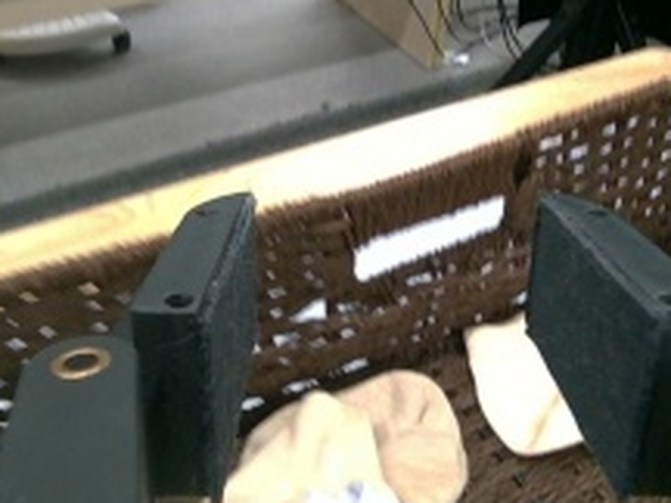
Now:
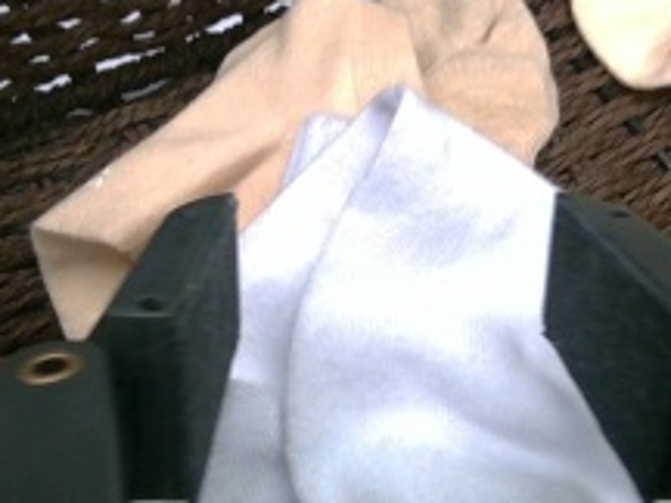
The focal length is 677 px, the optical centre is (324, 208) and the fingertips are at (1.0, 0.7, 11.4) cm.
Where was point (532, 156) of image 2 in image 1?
out of view
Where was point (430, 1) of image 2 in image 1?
[384, 392]
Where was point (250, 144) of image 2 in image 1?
out of view
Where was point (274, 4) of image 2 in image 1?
[286, 389]
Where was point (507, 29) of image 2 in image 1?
[433, 414]
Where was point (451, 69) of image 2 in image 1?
[398, 445]
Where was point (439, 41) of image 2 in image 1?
[390, 423]
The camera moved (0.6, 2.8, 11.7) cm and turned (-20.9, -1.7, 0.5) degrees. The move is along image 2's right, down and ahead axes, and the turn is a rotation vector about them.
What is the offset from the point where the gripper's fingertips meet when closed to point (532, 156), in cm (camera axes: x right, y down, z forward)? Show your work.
In image 1: out of view, so can't triangulate
Depth ≈ 16.9 cm
Right of the camera = (x - centre x) · depth / focal length = (532 - 324) · 16.9 / 677 = 5.2 cm
Down from the camera = (y - centre y) · depth / focal length = (156 - 208) · 16.9 / 677 = -1.3 cm
From the fingertips = (right, down, depth) - fingertips = (5.2, -1.3, 16.9) - (1.0, 0.7, 11.4) = (4.2, -2.0, 5.5) cm
If I closed now, would that point be between the fingertips? no
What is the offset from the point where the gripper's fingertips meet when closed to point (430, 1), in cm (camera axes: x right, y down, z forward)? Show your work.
In image 1: (384, 392)
Lens distortion: small
With the camera's turn undone = (384, 392) rotated by (20.9, 1.7, -0.5) degrees = (403, 140)
Parallax in y = 140 - 1 = 139 px
Pixels from centre = 140 - 208 = -68 px
Depth = (focal length · move down - pixels from centre · move ahead) / parallax = (677 · 2.8 - (-68) · 11.7) / 139 = (1895.6 - (-795.6)) / 139 = 2691.2 / 139 = 19.4 cm
Right of the camera = (x - centre x) · depth / focal length = (430 - 324) · 19.4 / 677 = 3.0 cm
Down from the camera = (y - centre y) · depth / focal length = (1 - 208) · 19.4 / 677 = -5.9 cm
From the fingertips = (right, down, depth) - fingertips = (3.0, -5.9, 19.4) - (1.0, 0.7, 11.4) = (2.0, -6.6, 8.0) cm
If I closed now, would that point be between the fingertips? no
